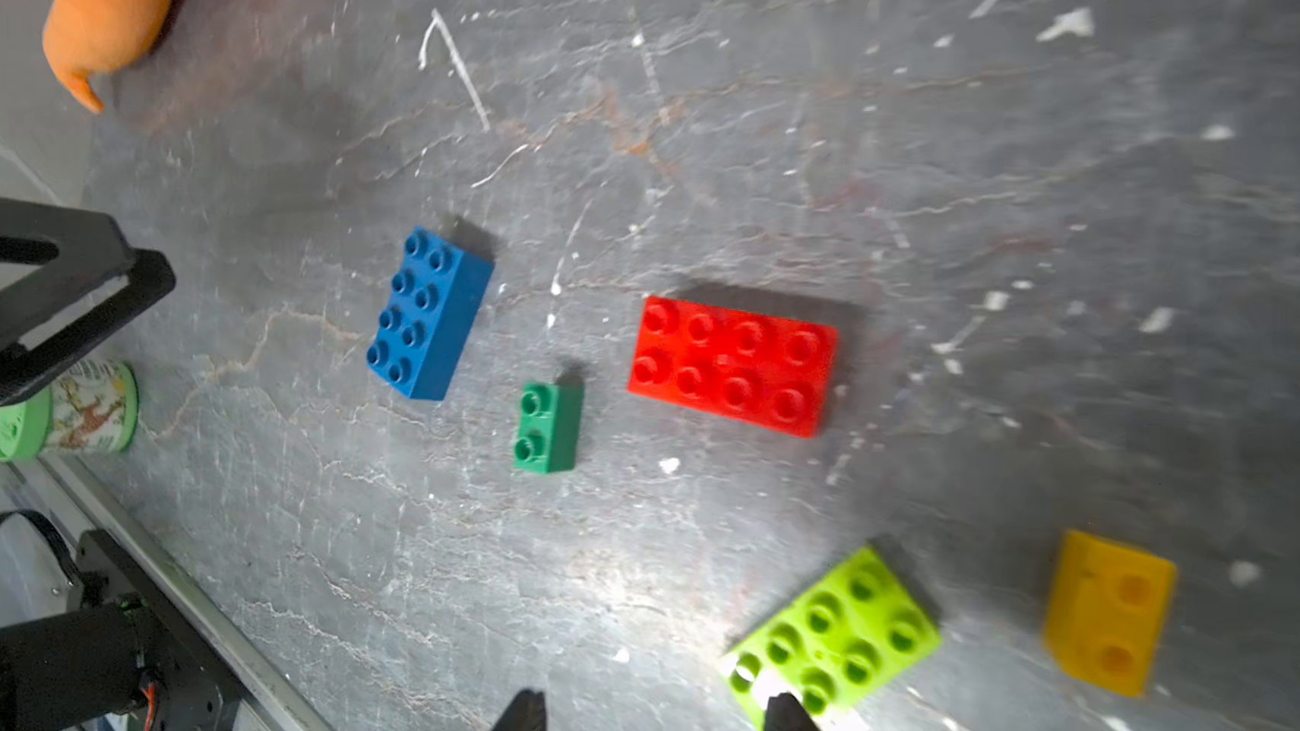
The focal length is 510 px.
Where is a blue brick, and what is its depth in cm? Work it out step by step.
Position in the image: (437, 289)
Edges: (397, 390), (454, 245)
Size in pixels = sqrt((454 - 397)**2 + (390 - 245)**2) = 156 px
True size ~ 6.1 cm
Distance from the camera = focal length * true size / size in pixels = 510 * 6.1 / 156 = 19.9 cm
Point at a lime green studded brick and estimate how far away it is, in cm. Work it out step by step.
Position in the image: (852, 631)
Edges: (746, 711), (906, 593)
Size in pixels = sqrt((906 - 746)**2 + (711 - 593)**2) = 199 px
True size ~ 6.1 cm
Distance from the camera = focal length * true size / size in pixels = 510 * 6.1 / 199 = 15.6 cm
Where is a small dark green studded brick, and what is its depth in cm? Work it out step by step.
Position in the image: (548, 431)
Edges: (519, 425), (577, 432)
Size in pixels = sqrt((577 - 519)**2 + (432 - 425)**2) = 58 px
True size ~ 2.1 cm
Distance from the camera = focal length * true size / size in pixels = 510 * 2.1 / 58 = 18.5 cm
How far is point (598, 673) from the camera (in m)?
0.196
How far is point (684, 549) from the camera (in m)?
0.183
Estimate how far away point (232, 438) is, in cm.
29.8
